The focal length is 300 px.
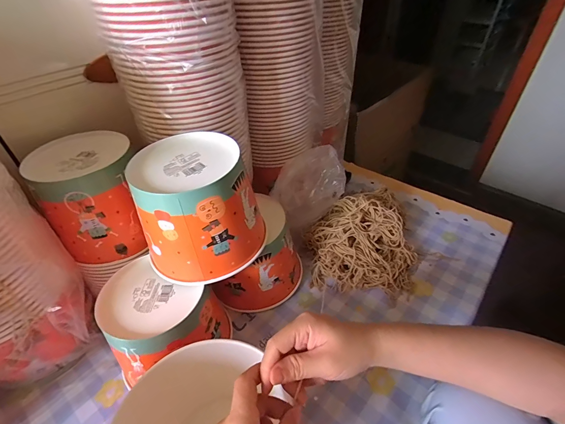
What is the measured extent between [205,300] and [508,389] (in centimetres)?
33.2

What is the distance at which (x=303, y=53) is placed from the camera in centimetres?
48.8

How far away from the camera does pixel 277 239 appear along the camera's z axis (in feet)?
1.452

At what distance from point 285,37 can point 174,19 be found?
18.5 centimetres

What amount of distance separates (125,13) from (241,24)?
0.163 metres

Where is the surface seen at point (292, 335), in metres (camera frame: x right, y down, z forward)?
(0.009, 0.108, 0.265)

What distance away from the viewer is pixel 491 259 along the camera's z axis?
1.918 ft

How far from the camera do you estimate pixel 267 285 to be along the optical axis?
0.477 meters

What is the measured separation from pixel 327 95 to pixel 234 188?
16.18 inches

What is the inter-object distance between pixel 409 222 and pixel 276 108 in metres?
0.373

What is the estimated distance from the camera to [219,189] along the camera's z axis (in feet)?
1.078

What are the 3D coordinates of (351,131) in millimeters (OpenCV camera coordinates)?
(268, -310, 1177)

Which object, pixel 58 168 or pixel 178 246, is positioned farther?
pixel 58 168

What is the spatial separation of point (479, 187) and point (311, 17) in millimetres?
2463

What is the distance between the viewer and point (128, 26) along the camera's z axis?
0.343 meters

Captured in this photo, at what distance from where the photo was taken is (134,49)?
0.352 m

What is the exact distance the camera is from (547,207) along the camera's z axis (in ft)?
7.138

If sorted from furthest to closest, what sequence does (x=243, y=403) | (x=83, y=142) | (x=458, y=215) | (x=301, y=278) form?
(x=458, y=215)
(x=301, y=278)
(x=83, y=142)
(x=243, y=403)

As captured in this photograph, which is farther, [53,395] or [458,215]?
[458,215]

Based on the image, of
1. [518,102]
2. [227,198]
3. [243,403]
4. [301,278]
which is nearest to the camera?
[243,403]

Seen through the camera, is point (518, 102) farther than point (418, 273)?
Yes

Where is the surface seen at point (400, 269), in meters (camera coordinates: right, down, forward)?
(0.210, 0.102, 0.542)

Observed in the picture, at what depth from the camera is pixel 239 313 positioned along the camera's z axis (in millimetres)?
508
